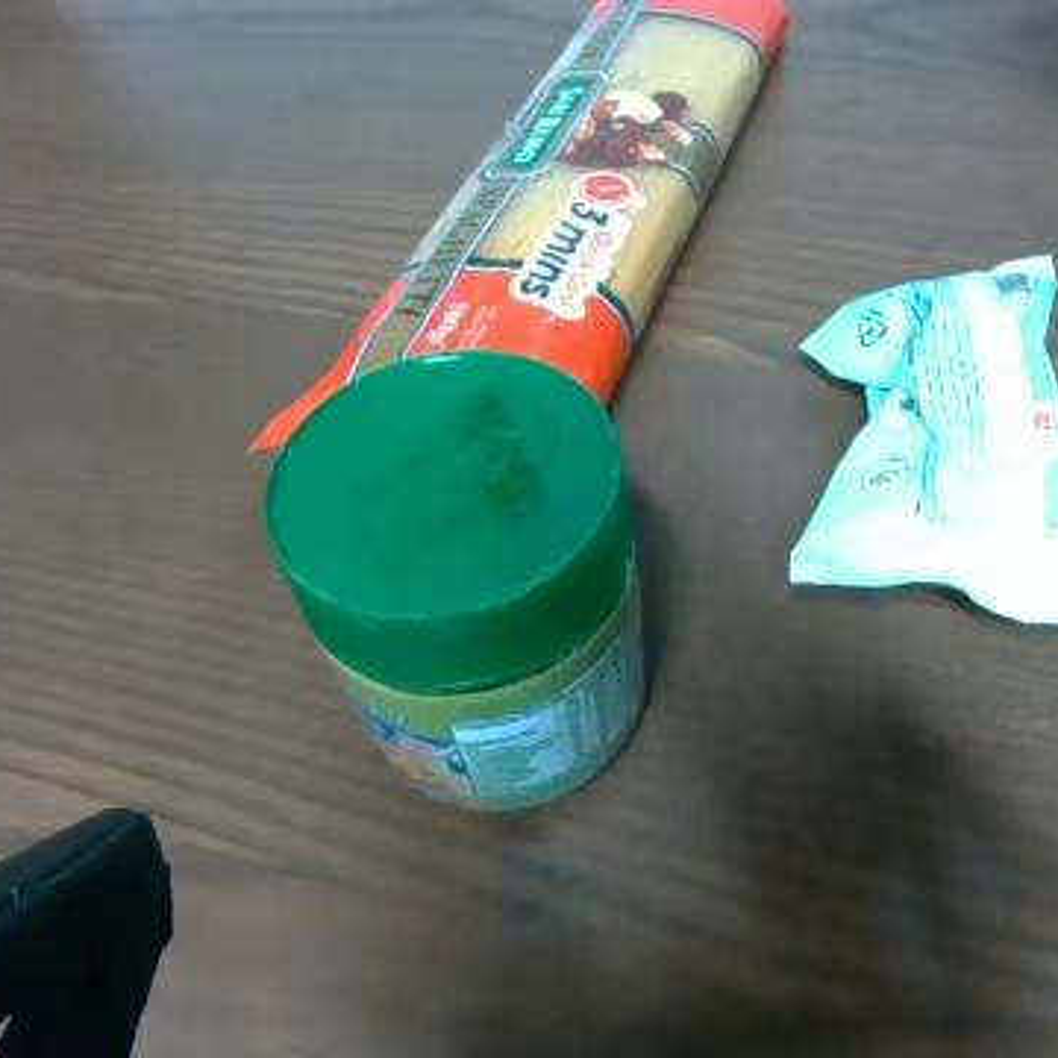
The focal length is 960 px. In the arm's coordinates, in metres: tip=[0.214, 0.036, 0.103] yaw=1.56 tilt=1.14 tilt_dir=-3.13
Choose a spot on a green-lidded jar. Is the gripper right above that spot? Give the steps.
Green-lidded jar: pixel (456, 574)
Where the gripper would land: below the image
Error right in the image ~ -0.029 m
Error up in the image ~ 0.061 m
Image right, in the arm's axes = (cos(yaw), sin(yaw)) = (cos(1.56), sin(1.56)) = (0.011, 1.000)
Image up, in the arm's axes = (-sin(yaw), cos(yaw)) = (-1.000, 0.011)
Move = error right * image right + error up * image up = -0.029 * (0.011, 1.000) + 0.061 * (-1.000, 0.011) = (-0.061, -0.028) m
New position = tip + move = (0.214, 0.036) + (-0.061, -0.028) = (0.153, 0.008) m
Distance to move = sqrt((-0.061)**2 + (-0.028)**2) = 0.067 m
Lined up (within 0.02 m)? 0.067 >= 0.02, so no
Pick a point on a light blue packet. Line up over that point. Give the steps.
Light blue packet: pixel (974, 442)
Where the gripper would land: below the image
Error right in the image ~ 0.080 m
Error up in the image ~ 0.126 m
Image right, in the arm's axes = (cos(yaw), sin(yaw)) = (cos(1.56), sin(1.56)) = (0.011, 1.000)
Image up, in the arm's axes = (-sin(yaw), cos(yaw)) = (-1.000, 0.011)
Move = error right * image right + error up * image up = 0.080 * (0.011, 1.000) + 0.126 * (-1.000, 0.011) = (-0.125, 0.081) m
New position = tip + move = (0.214, 0.036) + (-0.125, 0.081) = (0.089, 0.117) m
Distance to move = sqrt((-0.125)**2 + 0.081**2) = 0.149 m
Lined up before the move (within 0.02 m)? 0.149 >= 0.02, so no
